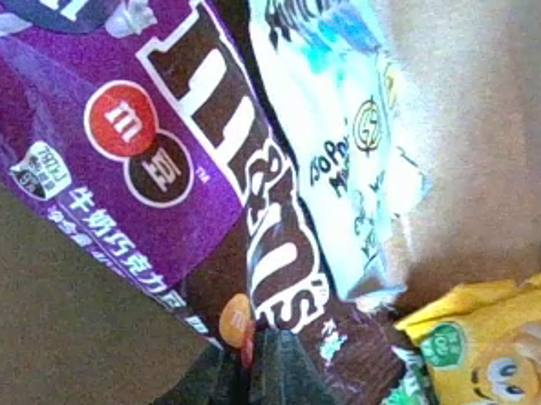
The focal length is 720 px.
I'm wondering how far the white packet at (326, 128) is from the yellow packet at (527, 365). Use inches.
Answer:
~3.8 inches.
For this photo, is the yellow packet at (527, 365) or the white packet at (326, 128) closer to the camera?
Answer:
The white packet.
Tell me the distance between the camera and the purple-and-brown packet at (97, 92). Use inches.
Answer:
~4.4 inches.
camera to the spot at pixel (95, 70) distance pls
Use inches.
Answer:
~4.4 inches.
